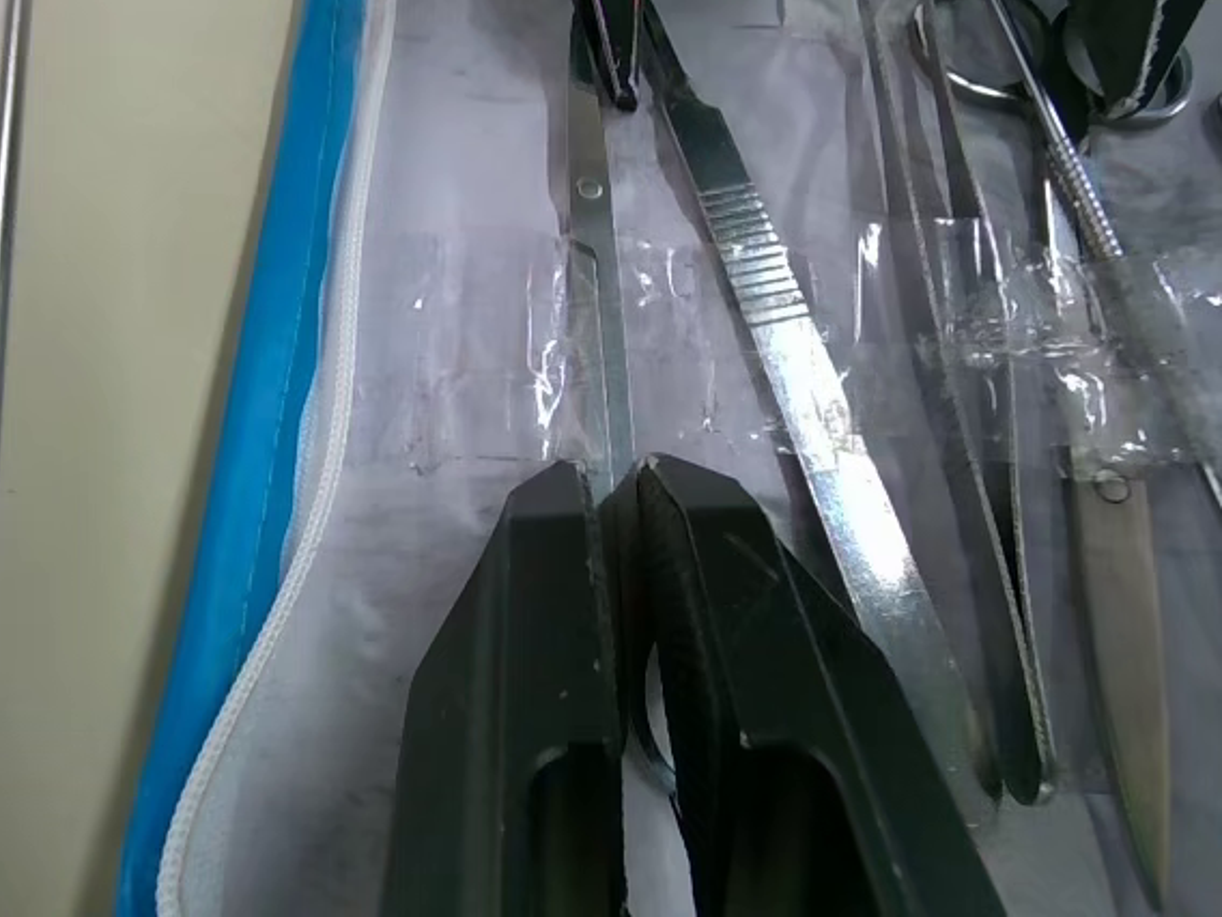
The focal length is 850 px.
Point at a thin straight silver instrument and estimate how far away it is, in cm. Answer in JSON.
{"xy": [893, 610], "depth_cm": 9.3}
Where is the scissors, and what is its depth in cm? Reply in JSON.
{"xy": [1109, 502], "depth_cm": 10.4}
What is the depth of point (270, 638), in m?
0.092
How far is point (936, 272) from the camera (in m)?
0.113
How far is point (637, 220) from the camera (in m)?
0.119
